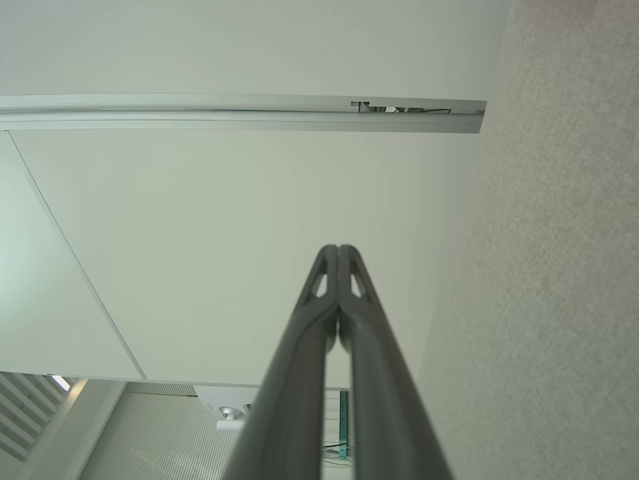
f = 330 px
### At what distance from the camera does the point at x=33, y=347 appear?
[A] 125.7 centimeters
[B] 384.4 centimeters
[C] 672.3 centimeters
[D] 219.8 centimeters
[A] 125.7 centimeters

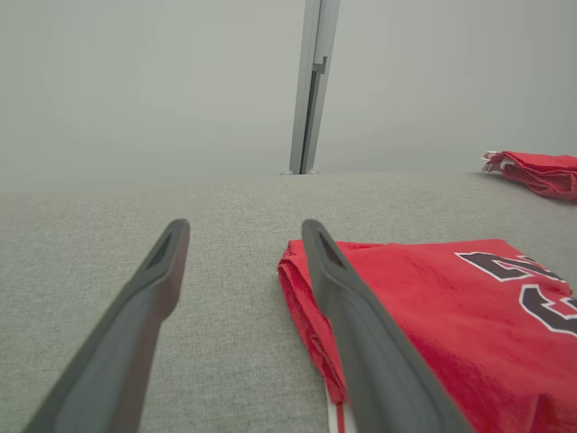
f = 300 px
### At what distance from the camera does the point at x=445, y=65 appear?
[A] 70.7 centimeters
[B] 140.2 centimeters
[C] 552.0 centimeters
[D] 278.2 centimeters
[A] 70.7 centimeters

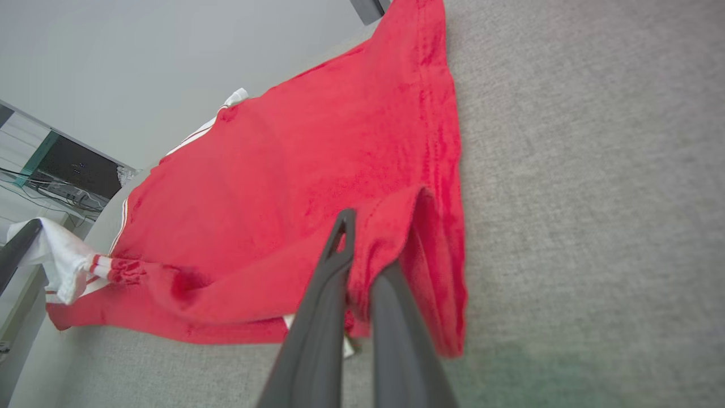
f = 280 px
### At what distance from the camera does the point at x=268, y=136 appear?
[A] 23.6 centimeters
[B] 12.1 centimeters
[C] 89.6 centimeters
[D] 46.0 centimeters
[A] 23.6 centimeters

